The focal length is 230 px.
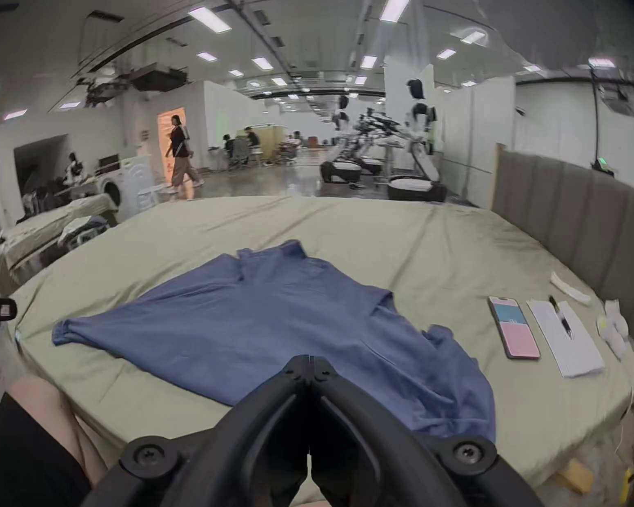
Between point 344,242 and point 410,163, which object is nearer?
point 344,242

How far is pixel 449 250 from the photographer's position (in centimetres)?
60.4

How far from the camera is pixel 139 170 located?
2.216 metres

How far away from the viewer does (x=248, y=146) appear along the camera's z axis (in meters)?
6.461

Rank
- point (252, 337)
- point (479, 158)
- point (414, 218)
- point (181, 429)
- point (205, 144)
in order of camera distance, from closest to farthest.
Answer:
point (181, 429)
point (252, 337)
point (414, 218)
point (479, 158)
point (205, 144)

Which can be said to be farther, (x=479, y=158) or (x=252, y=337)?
(x=479, y=158)

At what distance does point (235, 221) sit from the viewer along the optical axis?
82.0 centimetres

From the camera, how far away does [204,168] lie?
678.8 cm

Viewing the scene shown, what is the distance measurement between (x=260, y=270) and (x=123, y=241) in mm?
659

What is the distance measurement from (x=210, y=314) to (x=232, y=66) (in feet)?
32.608

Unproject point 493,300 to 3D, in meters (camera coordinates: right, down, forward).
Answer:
(0.375, 0.095, 0.395)

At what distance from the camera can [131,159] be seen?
6.668ft

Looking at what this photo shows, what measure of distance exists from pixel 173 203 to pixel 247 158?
6.232m

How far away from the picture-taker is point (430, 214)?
3.025ft

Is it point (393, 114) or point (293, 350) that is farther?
point (393, 114)

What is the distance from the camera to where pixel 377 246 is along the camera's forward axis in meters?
0.626

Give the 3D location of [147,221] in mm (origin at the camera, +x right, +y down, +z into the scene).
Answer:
(-818, -164, 922)

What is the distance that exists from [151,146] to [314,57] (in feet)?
22.200

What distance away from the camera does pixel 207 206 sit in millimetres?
1055

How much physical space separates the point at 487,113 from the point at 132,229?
3779 millimetres

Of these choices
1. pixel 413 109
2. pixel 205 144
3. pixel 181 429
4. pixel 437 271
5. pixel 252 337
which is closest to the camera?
pixel 181 429

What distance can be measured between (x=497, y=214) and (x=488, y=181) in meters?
2.083

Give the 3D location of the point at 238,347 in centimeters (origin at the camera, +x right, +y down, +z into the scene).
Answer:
(-11.2, 13.4, 30.2)
